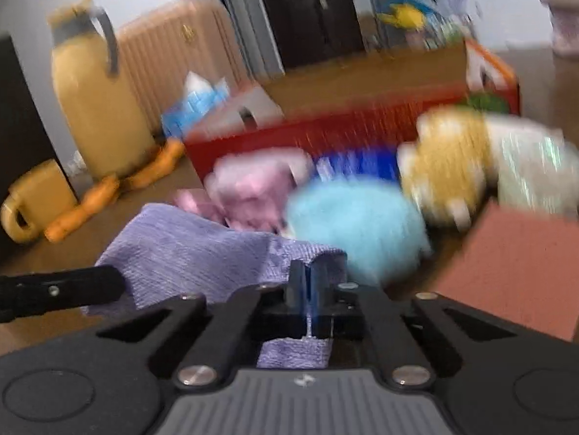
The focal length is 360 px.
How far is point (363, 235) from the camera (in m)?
0.20
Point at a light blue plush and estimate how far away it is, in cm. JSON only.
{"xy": [363, 217], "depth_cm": 21.1}
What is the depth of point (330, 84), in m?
0.53
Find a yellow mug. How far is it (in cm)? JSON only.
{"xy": [42, 195], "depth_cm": 43.8}
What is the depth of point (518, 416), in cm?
4.0
